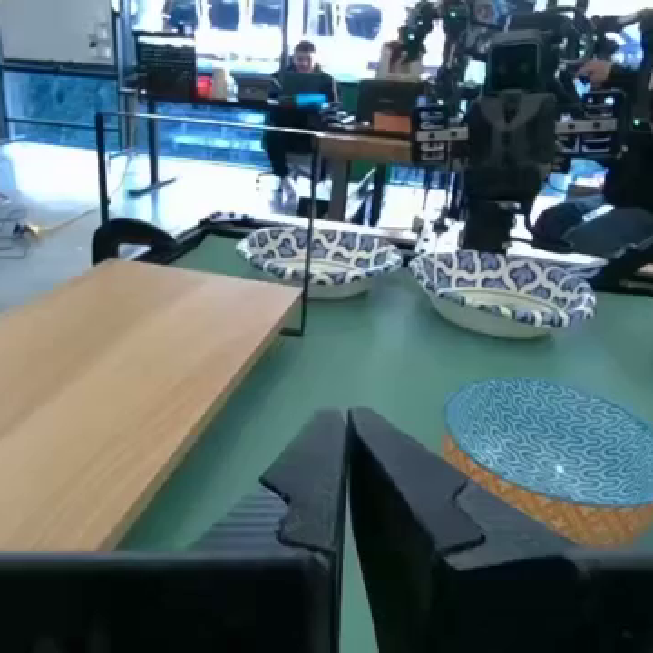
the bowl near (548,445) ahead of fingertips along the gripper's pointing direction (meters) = 0.193
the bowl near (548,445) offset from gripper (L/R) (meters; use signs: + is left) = -0.135
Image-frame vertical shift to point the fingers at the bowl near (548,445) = down
